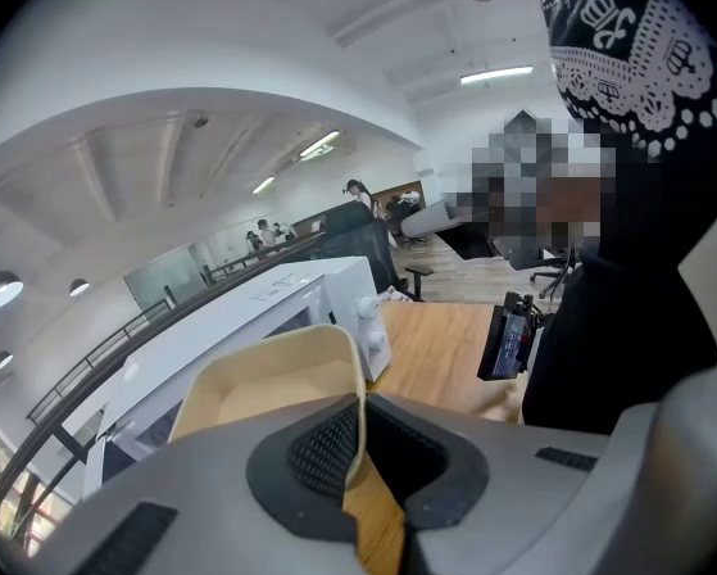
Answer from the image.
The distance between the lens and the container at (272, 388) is 0.152 meters.
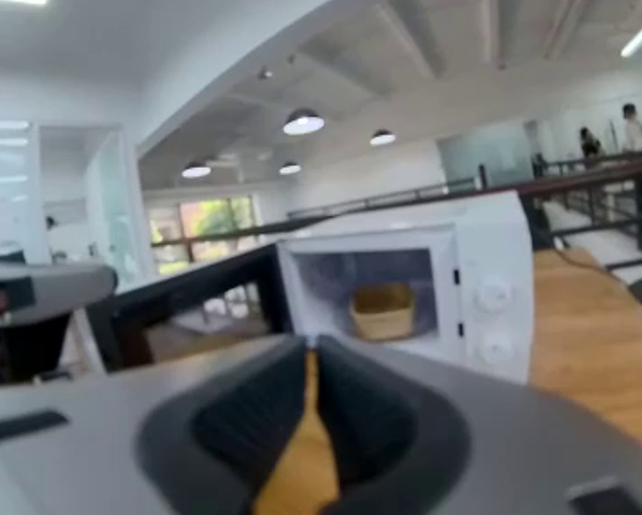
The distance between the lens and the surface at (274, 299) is 0.520 meters.
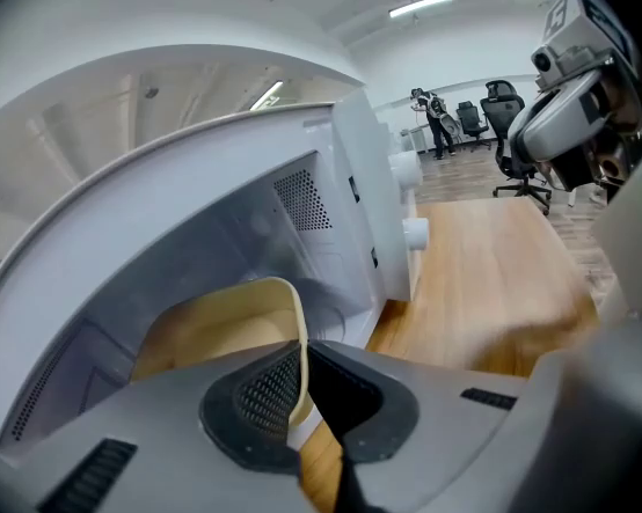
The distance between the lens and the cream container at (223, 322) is 0.147 meters.
